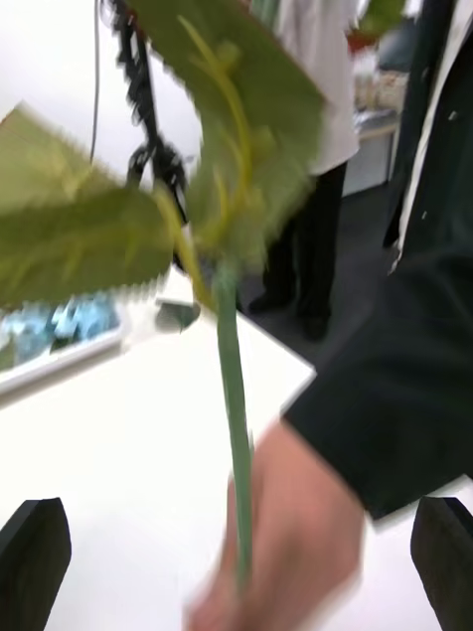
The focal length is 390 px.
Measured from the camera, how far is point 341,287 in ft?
6.793

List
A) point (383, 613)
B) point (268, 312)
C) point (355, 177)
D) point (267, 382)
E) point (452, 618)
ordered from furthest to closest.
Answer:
point (355, 177) > point (268, 312) > point (267, 382) > point (383, 613) > point (452, 618)

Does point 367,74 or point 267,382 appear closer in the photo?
point 267,382

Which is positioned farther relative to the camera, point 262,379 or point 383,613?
point 262,379

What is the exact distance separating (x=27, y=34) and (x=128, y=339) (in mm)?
1376

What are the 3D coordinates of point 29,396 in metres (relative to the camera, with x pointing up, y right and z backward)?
(-0.130, -0.329, -0.611)

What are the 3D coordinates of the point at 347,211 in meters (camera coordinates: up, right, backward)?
(0.766, 0.813, -2.877)

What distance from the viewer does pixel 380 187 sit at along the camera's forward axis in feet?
10.290

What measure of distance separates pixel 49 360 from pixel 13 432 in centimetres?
12.0

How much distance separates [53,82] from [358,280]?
5.443ft

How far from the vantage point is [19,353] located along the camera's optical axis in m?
0.662

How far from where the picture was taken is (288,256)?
172.4 cm

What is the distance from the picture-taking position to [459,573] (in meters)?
0.083

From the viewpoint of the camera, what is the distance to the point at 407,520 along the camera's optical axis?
0.406 m

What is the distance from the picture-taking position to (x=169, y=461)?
1.612ft

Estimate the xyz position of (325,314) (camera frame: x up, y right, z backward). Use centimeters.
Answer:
(0.4, 39.8, -176.0)

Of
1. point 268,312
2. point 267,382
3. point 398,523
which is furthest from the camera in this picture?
point 268,312

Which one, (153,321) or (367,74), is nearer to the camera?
(153,321)

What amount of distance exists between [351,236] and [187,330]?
207.5 cm

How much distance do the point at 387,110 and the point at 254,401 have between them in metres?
2.375

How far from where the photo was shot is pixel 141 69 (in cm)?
91.9

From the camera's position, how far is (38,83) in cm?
147.3

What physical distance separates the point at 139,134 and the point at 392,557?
71.21 inches
